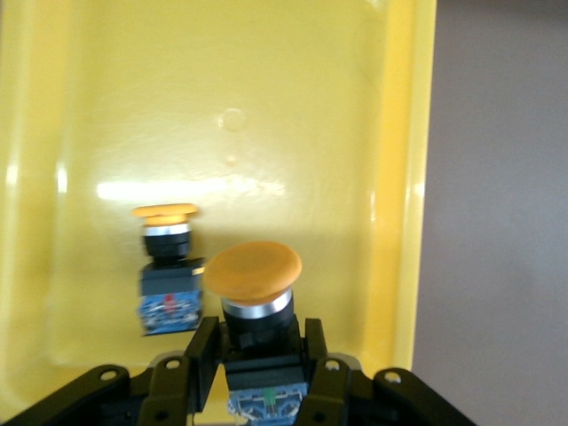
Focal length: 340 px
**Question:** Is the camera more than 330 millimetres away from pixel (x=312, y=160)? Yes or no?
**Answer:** no

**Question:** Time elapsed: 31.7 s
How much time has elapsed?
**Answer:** 31.7 seconds have elapsed.

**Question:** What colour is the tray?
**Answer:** The tray is yellow.

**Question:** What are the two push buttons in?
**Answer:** A yellow tray.

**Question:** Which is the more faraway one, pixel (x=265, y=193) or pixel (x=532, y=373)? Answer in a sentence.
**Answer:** Ranking pixel (x=265, y=193) and pixel (x=532, y=373) by depth, the farther comes out as pixel (x=532, y=373).

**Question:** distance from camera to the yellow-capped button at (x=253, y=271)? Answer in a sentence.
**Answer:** The camera depth at the yellow-capped button at (x=253, y=271) is 142 millimetres.

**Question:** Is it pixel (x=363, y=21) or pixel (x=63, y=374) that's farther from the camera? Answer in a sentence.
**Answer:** Of pixel (x=363, y=21) and pixel (x=63, y=374), the more distant from the viewpoint is pixel (x=363, y=21).

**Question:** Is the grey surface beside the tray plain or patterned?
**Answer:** It looks plain, with no clear pattern.

